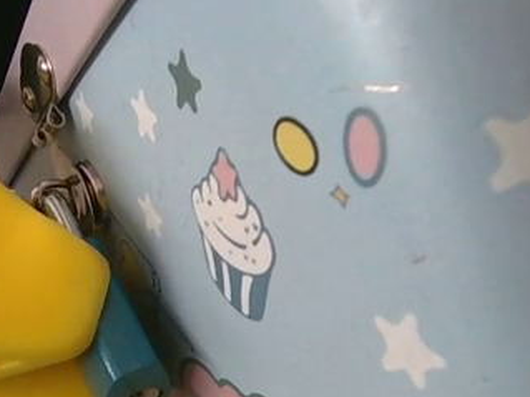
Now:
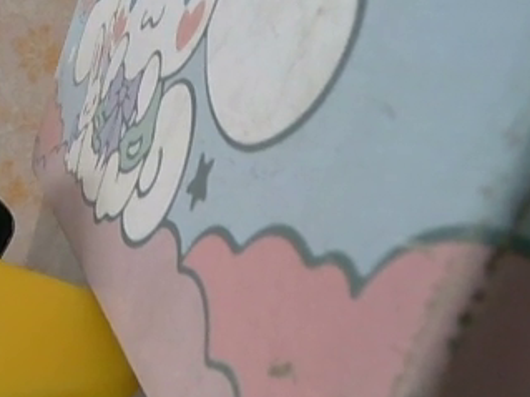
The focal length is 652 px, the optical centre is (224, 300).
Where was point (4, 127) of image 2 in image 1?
hidden
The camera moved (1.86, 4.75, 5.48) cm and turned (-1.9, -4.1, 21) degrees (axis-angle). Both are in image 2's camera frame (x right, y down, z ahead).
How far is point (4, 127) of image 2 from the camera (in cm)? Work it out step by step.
Match in image 1: hidden, so can't triangulate
Depth by eye ≈ 64.5 cm
